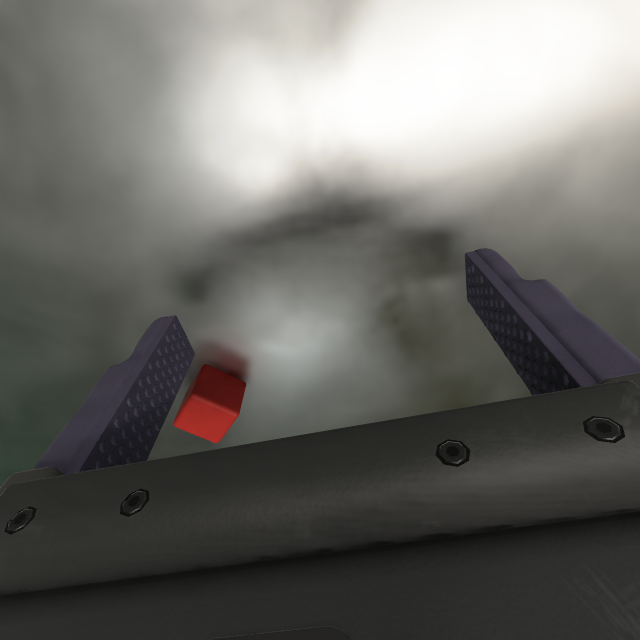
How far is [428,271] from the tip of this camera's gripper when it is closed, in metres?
0.05

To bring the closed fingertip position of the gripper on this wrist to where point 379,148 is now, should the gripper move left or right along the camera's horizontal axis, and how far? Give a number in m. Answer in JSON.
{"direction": "right", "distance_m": 0.022}

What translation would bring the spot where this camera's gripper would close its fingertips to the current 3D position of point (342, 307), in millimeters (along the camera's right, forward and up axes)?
(10, 25, 1)

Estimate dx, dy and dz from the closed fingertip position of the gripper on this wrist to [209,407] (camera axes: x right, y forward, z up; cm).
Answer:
(-5.0, 2.4, -4.5)

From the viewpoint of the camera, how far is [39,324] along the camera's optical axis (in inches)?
7.16

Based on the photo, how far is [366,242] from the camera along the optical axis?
16.2 cm

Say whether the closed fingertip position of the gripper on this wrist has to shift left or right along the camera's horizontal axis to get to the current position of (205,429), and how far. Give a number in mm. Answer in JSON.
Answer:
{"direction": "left", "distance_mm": 54}

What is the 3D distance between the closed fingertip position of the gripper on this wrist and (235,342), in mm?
56

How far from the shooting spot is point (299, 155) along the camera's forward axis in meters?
0.14

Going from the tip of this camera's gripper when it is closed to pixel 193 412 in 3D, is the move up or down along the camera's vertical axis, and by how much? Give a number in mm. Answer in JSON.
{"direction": "down", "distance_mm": 47}

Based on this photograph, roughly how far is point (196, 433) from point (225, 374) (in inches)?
1.20

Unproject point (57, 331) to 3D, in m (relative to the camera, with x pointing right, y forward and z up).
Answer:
(-0.123, 0.184, -0.005)

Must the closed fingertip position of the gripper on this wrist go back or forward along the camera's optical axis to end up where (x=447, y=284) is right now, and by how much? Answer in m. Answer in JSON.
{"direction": "forward", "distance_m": 0.019}

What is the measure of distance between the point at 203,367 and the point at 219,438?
3.5 cm

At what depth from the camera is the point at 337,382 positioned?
0.20m

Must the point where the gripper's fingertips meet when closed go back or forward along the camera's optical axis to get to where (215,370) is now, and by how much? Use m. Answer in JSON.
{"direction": "forward", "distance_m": 0.040}

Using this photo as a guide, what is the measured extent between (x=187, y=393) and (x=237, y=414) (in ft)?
0.10

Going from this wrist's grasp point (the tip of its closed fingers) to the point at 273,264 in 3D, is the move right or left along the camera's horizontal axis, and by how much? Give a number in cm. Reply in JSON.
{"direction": "left", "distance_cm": 2.0}

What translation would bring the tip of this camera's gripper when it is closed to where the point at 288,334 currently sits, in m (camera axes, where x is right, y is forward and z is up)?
(-0.015, 0.032, -0.012)

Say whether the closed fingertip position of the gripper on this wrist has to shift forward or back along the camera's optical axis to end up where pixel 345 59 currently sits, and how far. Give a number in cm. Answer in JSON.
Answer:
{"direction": "back", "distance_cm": 2.4}
